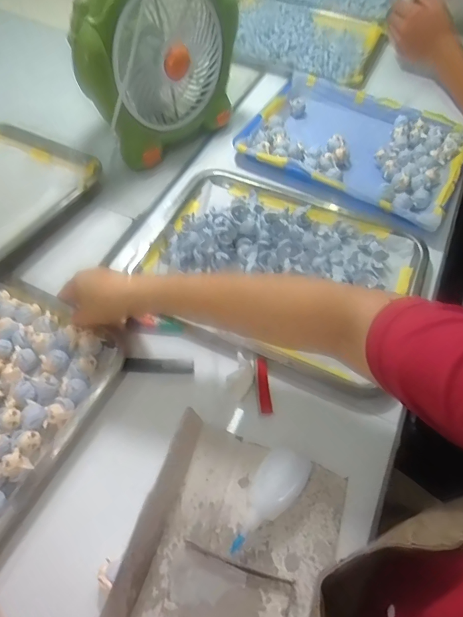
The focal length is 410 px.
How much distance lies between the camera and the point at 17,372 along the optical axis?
0.436 metres

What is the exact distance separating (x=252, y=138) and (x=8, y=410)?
0.522 meters

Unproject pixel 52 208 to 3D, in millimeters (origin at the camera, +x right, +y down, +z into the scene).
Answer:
(-250, -140, 569)

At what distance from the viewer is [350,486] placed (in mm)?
404

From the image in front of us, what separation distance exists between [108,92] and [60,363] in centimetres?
35.2

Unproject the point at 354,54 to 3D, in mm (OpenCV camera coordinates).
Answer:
(254, -522, 838)

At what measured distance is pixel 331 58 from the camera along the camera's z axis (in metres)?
0.809

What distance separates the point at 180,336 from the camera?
48.5 cm

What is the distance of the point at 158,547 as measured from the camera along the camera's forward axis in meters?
0.371

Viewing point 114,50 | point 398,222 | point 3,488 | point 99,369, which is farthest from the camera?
point 398,222

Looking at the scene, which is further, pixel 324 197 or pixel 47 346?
pixel 324 197

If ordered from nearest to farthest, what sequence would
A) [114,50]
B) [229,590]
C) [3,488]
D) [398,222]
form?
[229,590] → [3,488] → [114,50] → [398,222]

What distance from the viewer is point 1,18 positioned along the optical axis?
84.1 cm

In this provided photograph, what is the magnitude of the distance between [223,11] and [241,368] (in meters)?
0.508

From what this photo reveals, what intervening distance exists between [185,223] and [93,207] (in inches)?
6.21

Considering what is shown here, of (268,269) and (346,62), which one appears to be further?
(346,62)

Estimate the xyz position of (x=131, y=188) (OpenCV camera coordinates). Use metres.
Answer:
(-0.154, -0.185, 0.627)

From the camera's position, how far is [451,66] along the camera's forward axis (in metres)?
0.714

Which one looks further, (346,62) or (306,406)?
(346,62)

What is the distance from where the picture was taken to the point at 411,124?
679mm

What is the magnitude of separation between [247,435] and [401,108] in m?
0.613

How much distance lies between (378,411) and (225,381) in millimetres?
171

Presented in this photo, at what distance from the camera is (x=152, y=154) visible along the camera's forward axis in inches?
24.56
